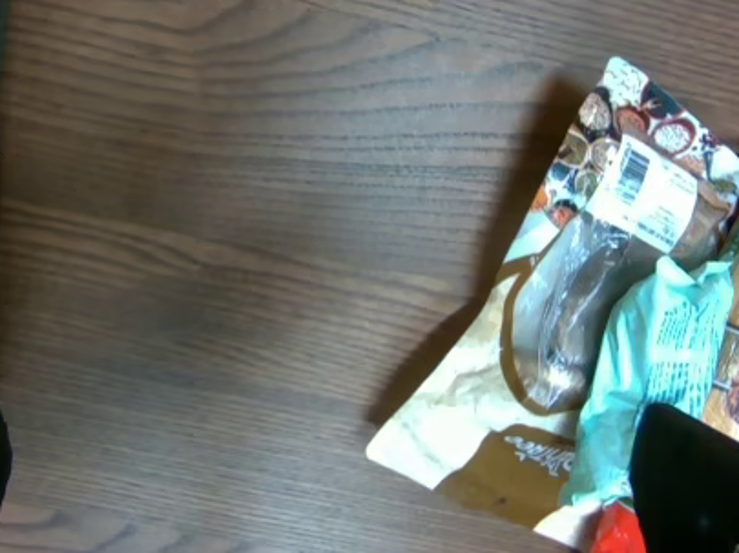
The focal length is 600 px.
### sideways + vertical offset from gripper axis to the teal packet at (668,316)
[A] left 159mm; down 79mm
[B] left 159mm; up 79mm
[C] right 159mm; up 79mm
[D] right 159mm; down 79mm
D

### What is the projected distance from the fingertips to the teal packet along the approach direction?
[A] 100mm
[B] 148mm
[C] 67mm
B

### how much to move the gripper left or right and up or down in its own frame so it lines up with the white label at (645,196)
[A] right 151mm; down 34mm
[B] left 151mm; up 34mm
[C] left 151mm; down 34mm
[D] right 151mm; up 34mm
A

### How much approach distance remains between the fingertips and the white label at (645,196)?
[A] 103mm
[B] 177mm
B

